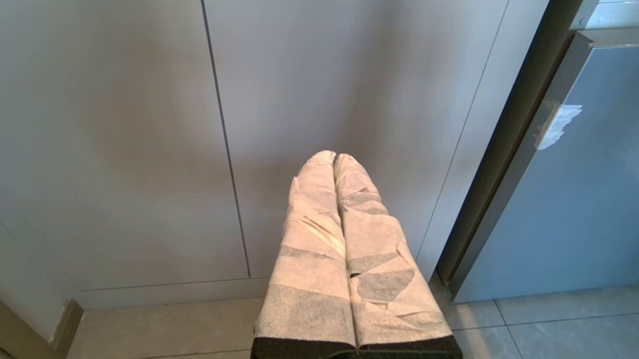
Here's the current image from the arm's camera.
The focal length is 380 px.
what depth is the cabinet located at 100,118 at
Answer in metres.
Approximately 0.624 m.
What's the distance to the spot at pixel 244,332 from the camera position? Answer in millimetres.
It's 1033 mm away.
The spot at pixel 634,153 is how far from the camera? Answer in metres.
Estimated at 0.777 m.
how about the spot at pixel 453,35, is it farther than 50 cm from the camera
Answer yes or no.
Yes.
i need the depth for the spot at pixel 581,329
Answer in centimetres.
Its depth is about 110.8 cm.
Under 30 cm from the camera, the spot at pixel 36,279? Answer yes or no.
No.
